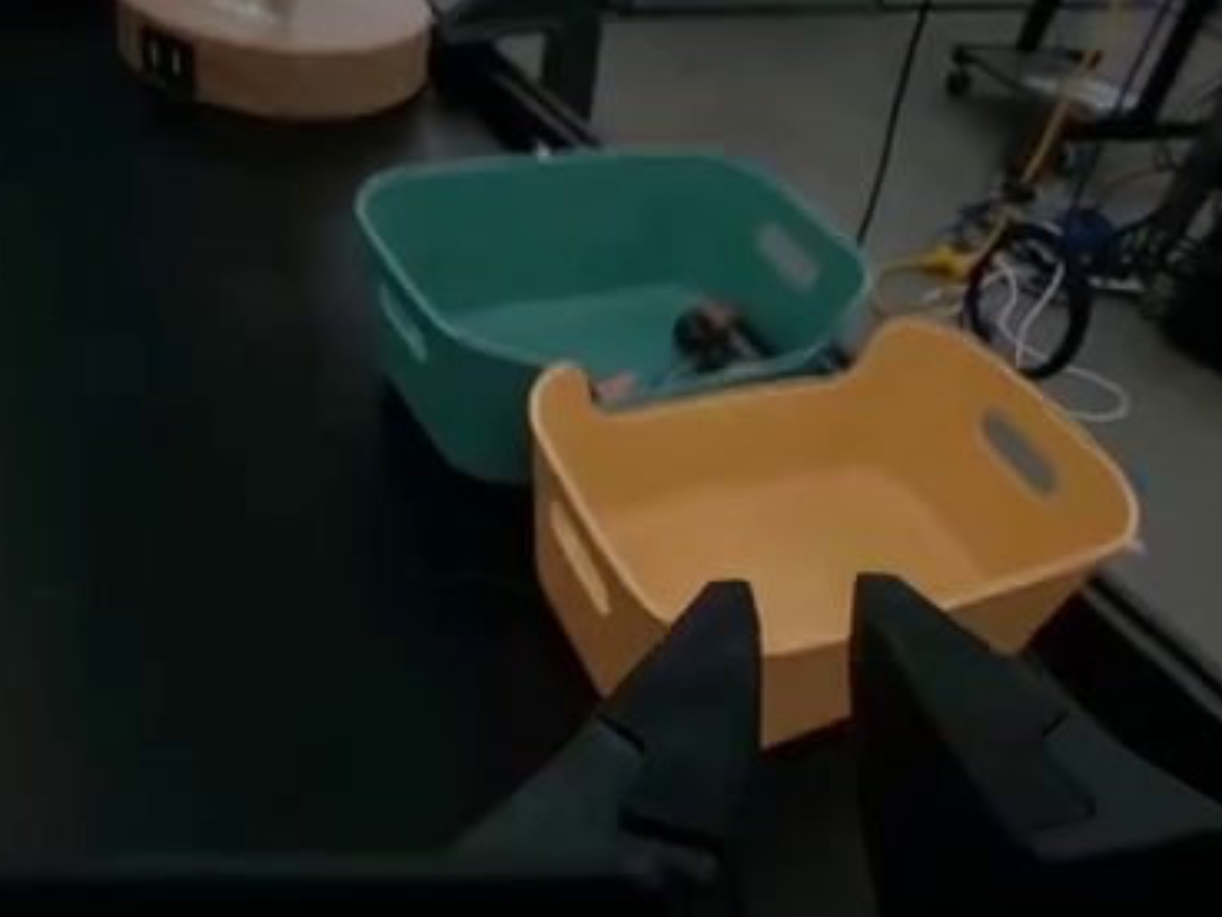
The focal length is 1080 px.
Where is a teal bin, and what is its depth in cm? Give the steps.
Pixel: (549, 254)
Endpoints: (381, 332), (864, 283)
Apparent size = √((864 − 381)² + (332 − 283)²) = 485 px
Real size ≈ 15.9 cm
Distance from the camera = focal length × real size / apparent size = 1080 × 15.9 / 485 = 35.4 cm
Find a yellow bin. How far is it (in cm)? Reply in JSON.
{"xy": [911, 470], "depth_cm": 35.1}
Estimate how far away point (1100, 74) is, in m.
3.043
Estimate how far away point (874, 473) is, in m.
0.356
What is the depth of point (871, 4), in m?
3.669
